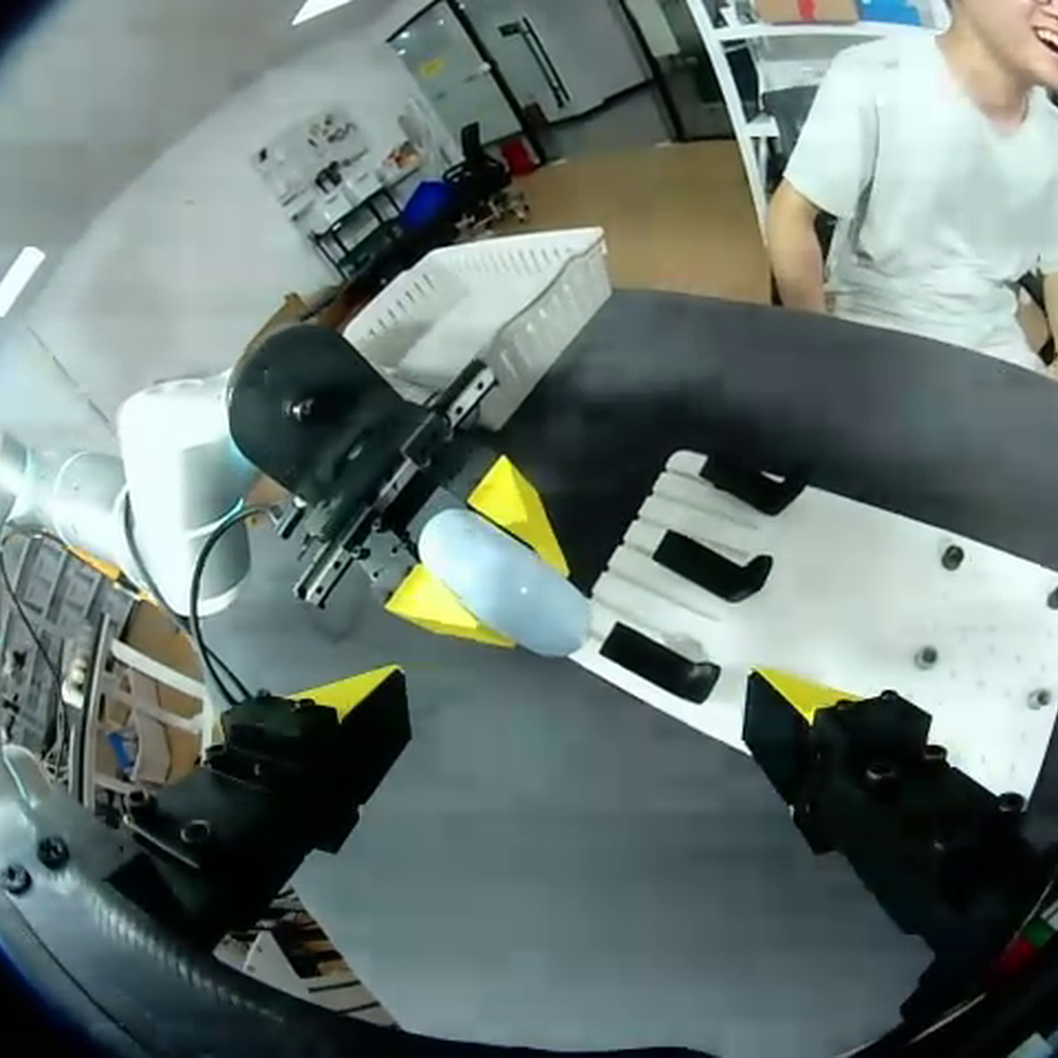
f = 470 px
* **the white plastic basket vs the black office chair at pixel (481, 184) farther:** the black office chair
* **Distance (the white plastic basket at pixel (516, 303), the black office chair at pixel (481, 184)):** 3.143 m
